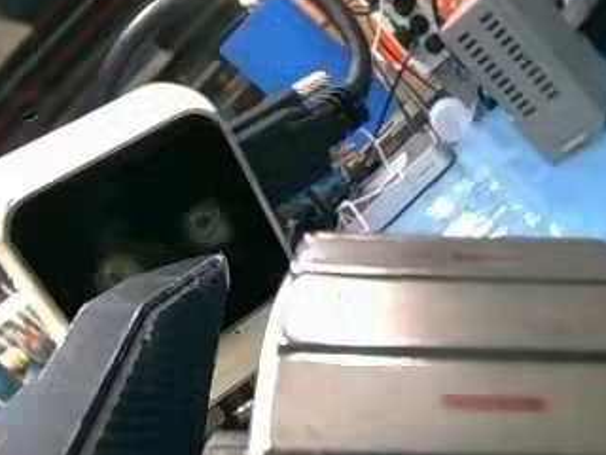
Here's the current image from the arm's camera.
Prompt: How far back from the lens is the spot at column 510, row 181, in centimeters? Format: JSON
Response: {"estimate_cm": 78.6}

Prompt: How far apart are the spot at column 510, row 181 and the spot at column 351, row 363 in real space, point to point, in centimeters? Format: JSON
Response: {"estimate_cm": 74.8}

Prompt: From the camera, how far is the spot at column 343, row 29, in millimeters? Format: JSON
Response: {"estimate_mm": 192}

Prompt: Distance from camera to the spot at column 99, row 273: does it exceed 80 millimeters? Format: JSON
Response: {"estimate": true}

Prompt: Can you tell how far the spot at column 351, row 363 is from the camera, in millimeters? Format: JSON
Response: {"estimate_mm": 74}

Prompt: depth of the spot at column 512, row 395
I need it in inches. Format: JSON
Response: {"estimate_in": 2.7}

